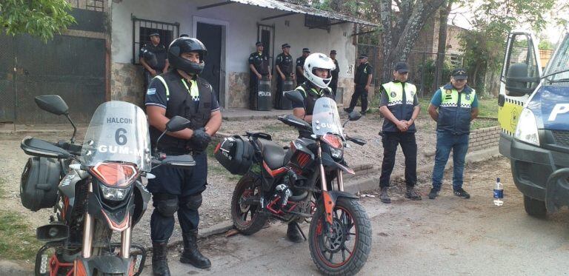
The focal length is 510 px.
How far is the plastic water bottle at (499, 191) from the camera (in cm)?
652.3
